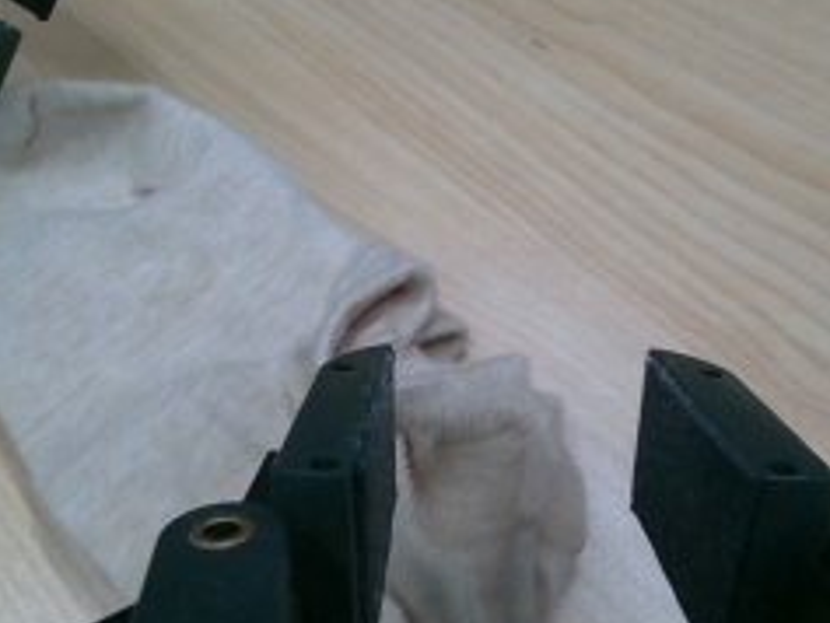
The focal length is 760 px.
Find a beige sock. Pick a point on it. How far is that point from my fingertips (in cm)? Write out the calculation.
Where the fingertips would meet: at (514, 428), depth ≈ 11.2 cm
Beige sock: at (148, 281), depth ≈ 16.3 cm
Forward = object depth - fingertip depth = 16.3 - 11.2 = 5.1 cm
Right of the fingertips ≈ -7.4 cm
Down from the fingertips ≈ -2.9 cm
Total distance = √(forward² + right² + down²) = √(5.1² + (-7.4)² + (-2.9)²) = 9.4 cm
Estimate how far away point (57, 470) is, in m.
0.140
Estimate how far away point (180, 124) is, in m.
0.182
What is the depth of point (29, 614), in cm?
13.5
